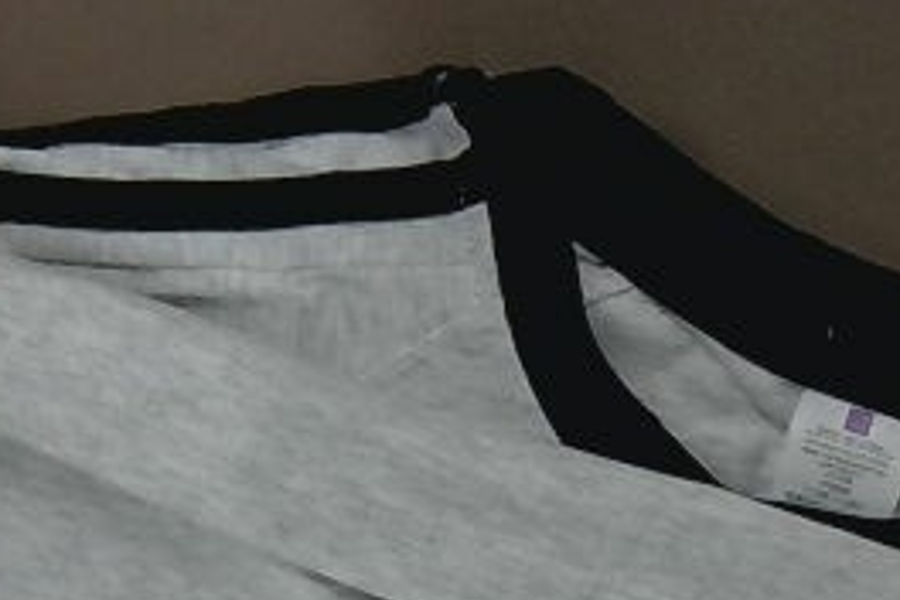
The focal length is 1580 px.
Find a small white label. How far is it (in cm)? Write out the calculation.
Location: (843, 465)
Endpoints: (828, 508), (861, 408)
Size in pixels = sqrt((861 - 828)**2 + (508 - 408)**2) = 105 px
Actual size ~ 2.2 cm
Depth = focal length * actual size / size in pixels = 1580 * 2.2 / 105 = 33.1 cm
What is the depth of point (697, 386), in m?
0.330
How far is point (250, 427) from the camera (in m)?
0.344
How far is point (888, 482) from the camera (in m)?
0.321
